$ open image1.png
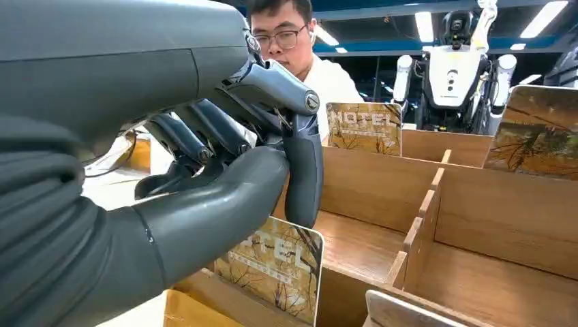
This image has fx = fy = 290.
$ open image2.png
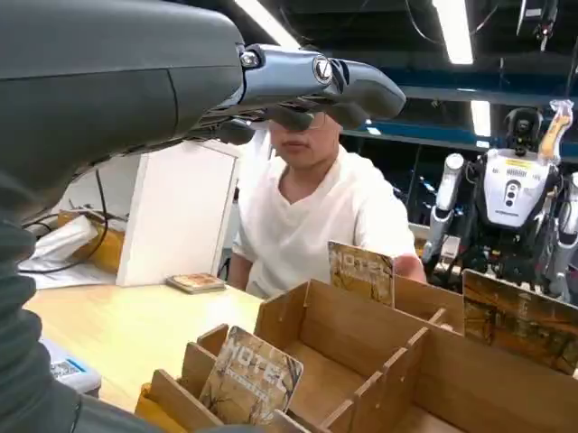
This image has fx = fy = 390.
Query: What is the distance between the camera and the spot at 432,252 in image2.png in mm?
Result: 1960mm.
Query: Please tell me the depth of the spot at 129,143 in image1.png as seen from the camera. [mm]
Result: 607mm.
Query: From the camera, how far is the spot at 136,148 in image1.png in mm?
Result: 610mm.
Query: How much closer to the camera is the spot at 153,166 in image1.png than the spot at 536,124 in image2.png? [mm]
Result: 1179mm.
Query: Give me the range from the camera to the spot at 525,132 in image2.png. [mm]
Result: 1749mm.
